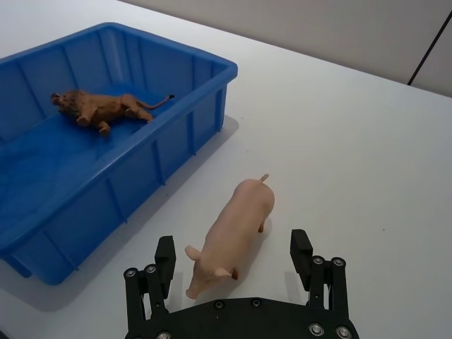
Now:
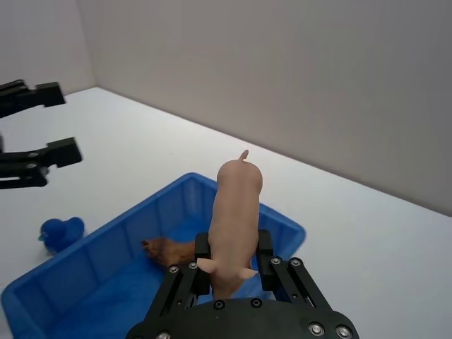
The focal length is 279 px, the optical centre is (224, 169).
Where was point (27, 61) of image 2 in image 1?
out of view
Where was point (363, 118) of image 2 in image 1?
out of view
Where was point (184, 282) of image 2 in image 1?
on the gripper
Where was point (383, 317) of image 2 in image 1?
[319, 156]
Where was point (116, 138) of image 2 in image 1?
[27, 15]
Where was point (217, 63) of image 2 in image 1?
out of view
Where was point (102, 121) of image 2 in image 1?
out of view
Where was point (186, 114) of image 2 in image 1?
out of view
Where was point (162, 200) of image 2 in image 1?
[72, 48]
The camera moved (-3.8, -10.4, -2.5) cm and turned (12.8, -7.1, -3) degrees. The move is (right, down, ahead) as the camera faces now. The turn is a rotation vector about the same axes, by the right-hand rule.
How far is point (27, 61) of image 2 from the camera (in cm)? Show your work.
Same point in image 1: out of view, so can't triangulate
Depth ≈ 71.4 cm
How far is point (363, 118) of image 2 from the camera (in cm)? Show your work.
Same point in image 1: out of view, so can't triangulate
Depth ≈ 45.9 cm
